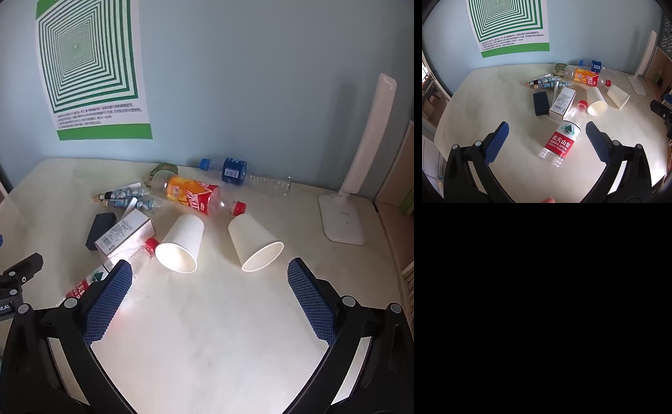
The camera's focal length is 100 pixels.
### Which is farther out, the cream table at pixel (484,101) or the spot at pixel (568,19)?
the cream table at pixel (484,101)

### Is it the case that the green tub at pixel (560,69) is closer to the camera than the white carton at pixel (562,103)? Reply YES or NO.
NO

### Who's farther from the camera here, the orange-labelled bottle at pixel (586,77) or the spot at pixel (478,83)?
the spot at pixel (478,83)

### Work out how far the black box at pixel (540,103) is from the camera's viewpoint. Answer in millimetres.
345 millimeters

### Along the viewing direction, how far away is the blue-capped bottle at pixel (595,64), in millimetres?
424 millimeters

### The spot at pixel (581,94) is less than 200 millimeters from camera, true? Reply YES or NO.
NO

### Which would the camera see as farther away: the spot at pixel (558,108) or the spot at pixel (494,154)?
the spot at pixel (558,108)

